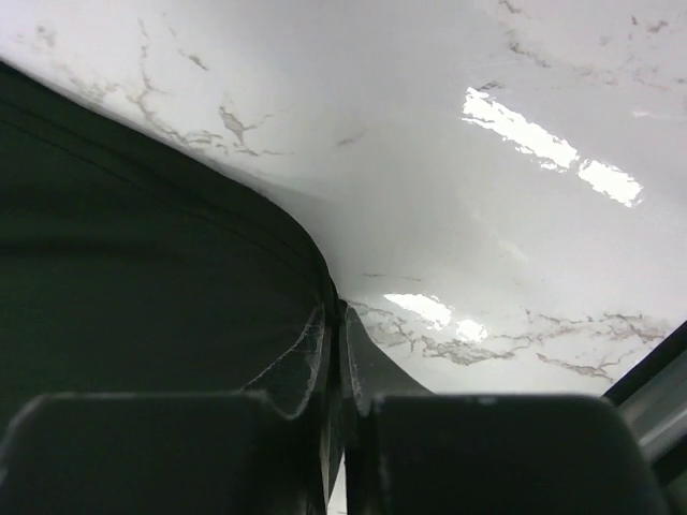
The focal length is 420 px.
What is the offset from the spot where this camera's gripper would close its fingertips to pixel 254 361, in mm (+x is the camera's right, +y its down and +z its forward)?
(-35, 22, 27)

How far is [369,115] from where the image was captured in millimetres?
135

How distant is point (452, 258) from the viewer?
0.15 m

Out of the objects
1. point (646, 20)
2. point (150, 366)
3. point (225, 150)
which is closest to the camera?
point (646, 20)

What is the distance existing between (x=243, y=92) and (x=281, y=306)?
0.08 metres

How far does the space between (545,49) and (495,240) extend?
2.37 inches

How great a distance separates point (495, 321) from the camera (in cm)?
15.8

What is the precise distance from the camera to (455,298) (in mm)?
157

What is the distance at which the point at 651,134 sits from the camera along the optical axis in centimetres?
12.5

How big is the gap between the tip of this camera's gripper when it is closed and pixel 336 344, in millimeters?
42

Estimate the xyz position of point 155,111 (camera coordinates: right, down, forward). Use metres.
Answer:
(-0.065, -0.051, 0.145)

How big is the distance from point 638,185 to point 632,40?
0.04 meters

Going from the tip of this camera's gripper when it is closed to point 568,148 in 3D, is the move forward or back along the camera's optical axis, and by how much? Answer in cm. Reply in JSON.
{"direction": "back", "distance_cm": 1.9}

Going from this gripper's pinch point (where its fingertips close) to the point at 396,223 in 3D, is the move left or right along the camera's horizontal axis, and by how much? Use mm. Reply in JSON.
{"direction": "right", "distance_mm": 21}

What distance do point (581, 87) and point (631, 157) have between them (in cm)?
2.7

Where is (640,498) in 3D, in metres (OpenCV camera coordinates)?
(0.021, 0.017, 0.029)

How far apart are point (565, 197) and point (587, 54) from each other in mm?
42

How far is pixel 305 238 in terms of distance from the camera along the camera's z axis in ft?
0.51

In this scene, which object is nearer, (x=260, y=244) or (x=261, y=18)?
(x=261, y=18)

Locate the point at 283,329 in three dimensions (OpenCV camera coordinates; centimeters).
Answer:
(-2.3, 2.9, 17.0)

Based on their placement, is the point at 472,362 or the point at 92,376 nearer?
the point at 472,362

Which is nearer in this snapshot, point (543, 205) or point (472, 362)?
point (543, 205)

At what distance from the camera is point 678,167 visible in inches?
5.02

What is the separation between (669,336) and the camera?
150mm

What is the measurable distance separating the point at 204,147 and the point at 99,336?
0.325 ft

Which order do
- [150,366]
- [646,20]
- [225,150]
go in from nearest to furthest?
1. [646,20]
2. [225,150]
3. [150,366]

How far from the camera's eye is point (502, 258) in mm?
147
